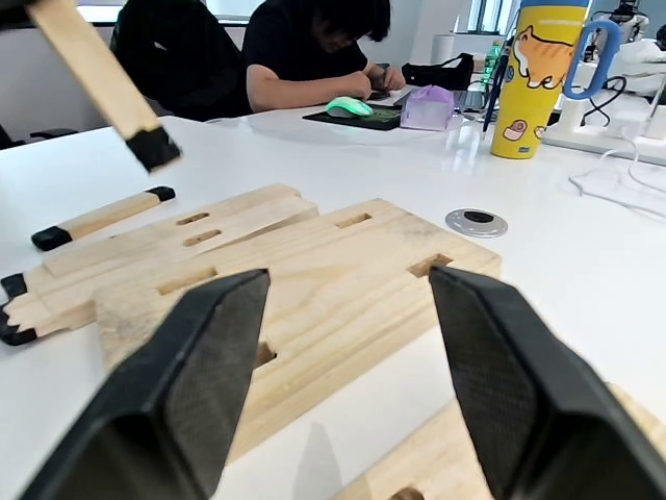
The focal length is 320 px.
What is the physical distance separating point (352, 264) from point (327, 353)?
0.262ft

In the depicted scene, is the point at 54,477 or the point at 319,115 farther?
the point at 319,115

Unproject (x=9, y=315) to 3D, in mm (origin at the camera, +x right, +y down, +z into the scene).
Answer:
(-202, 29, 193)

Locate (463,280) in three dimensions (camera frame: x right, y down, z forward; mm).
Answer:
(32, 3, 80)

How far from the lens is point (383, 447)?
142 mm

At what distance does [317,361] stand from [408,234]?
139 mm

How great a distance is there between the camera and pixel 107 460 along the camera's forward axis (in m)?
0.048

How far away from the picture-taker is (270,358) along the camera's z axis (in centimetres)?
16.2

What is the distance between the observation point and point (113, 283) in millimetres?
209

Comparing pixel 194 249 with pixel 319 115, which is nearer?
pixel 194 249

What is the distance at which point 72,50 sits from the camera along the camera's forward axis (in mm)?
174

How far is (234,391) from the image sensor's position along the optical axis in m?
0.078

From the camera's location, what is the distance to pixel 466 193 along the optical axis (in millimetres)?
386

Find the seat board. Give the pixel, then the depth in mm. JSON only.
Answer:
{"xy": [313, 271], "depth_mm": 213}

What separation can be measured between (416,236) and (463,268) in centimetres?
4.9

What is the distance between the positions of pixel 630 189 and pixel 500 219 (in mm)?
221

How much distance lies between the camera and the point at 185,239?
261 millimetres

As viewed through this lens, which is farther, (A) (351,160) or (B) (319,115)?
(B) (319,115)
